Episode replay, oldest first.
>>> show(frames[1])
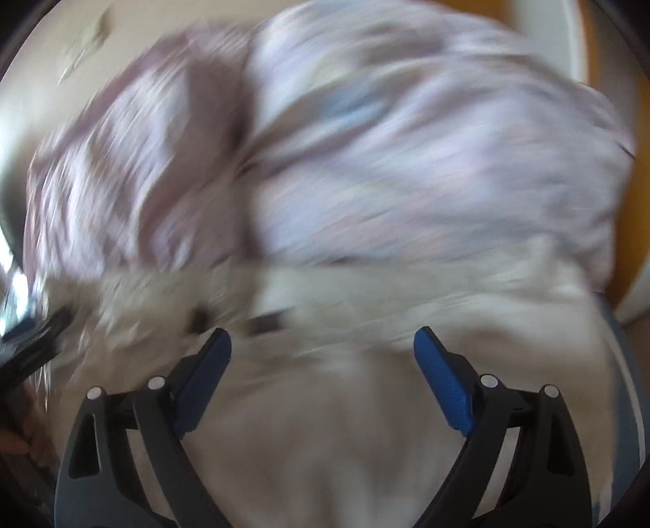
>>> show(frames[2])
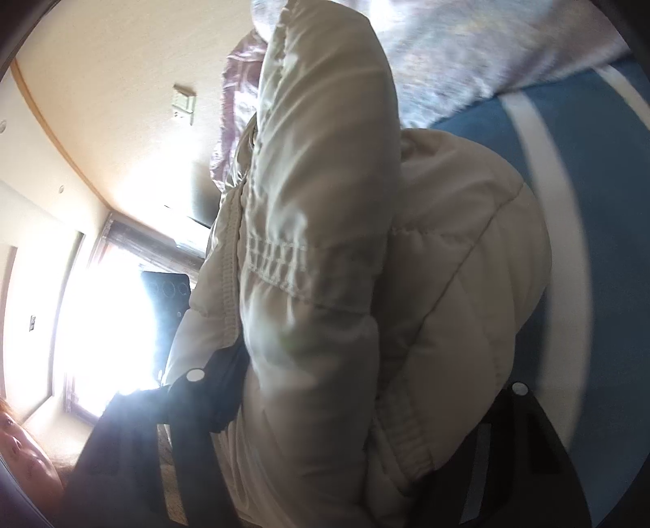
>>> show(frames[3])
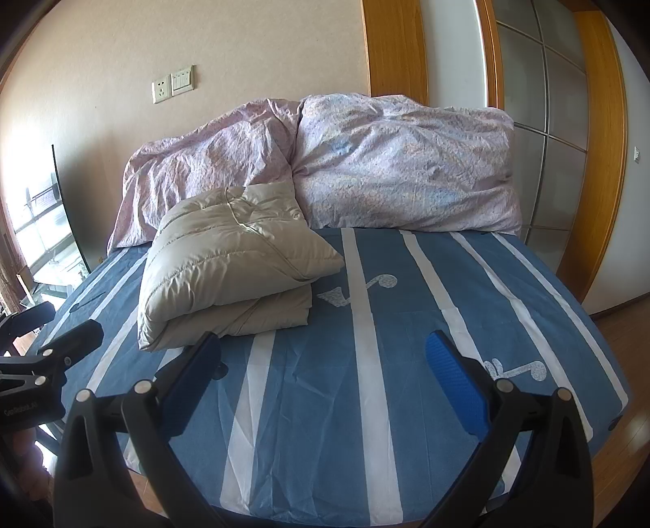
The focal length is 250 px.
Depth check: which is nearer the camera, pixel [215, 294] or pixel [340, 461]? pixel [340, 461]
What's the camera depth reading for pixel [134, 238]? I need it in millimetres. 562 millimetres
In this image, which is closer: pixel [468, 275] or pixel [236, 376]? pixel [236, 376]
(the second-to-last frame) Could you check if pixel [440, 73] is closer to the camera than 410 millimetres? yes
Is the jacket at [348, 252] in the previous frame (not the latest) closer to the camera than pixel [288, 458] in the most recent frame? yes
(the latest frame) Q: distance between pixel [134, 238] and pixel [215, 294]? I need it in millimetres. 530 millimetres
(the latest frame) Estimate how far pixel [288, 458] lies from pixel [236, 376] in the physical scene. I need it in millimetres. 118 millimetres
